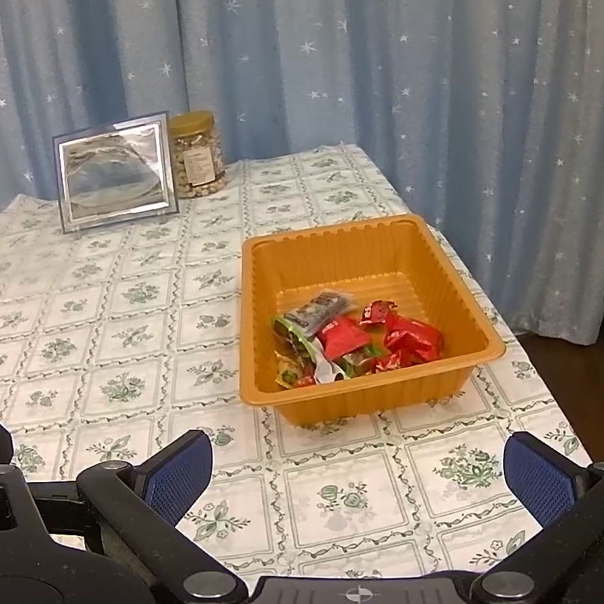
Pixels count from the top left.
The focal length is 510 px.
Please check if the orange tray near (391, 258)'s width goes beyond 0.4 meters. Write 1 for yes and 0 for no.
0
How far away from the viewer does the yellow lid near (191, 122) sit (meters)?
Roughly 0.804 meters
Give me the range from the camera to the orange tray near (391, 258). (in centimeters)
Roughly 61.1 centimeters
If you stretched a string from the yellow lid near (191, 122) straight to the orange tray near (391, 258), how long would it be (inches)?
Roughly 18.3 inches
